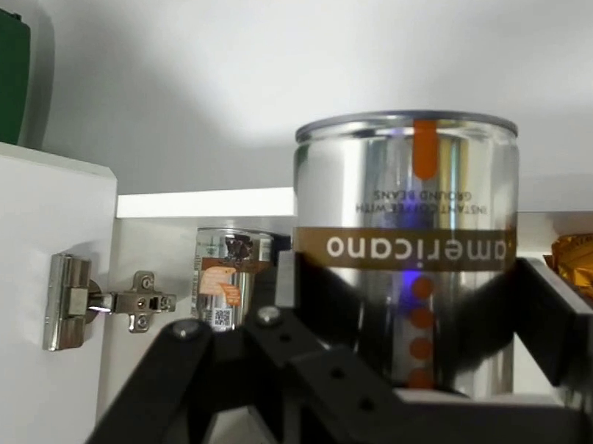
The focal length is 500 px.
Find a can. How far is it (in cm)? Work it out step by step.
Position in the image: (406, 175)
Opposite edges: (294, 249), (515, 255)
Apparent span = √((515 − 294)² + (255 − 249)²) = 221 px
True span ≈ 6.7 cm
Distance from the camera = focal length × true span / apparent span = 500 × 6.7 / 221 = 15.2 cm
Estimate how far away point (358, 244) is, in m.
0.144
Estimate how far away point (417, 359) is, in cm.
14.0
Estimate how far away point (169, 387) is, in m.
0.100
